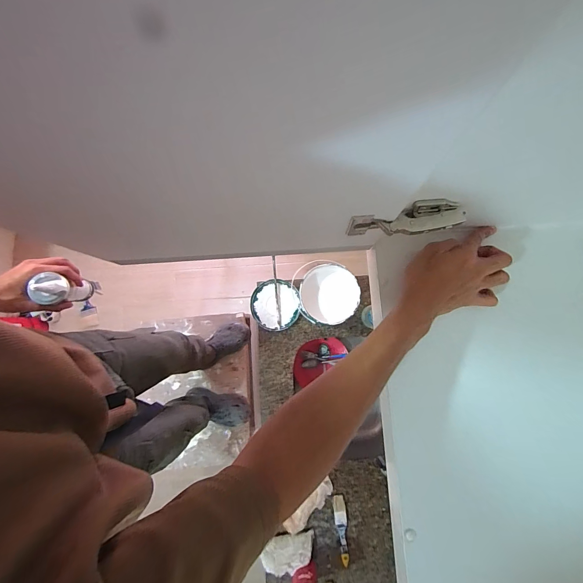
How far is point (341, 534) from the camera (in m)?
0.949
